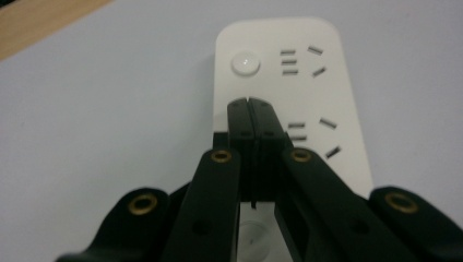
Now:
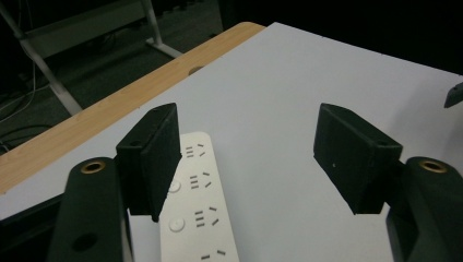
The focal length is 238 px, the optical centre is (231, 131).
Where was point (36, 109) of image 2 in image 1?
out of view
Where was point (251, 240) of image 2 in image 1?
out of view
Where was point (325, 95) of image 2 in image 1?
out of view
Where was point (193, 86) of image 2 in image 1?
out of view
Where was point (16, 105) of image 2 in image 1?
out of view
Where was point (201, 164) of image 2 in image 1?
[315, 95]
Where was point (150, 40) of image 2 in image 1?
out of view
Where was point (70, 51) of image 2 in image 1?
out of view
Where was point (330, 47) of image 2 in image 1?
out of view
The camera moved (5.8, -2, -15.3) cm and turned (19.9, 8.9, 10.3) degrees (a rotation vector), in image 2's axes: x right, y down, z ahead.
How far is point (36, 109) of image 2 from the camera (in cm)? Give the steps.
Same point in image 1: out of view, so can't triangulate
Depth ≈ 141.2 cm
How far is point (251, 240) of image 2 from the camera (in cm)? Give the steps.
Same point in image 1: out of view, so can't triangulate
Depth ≈ 24.5 cm
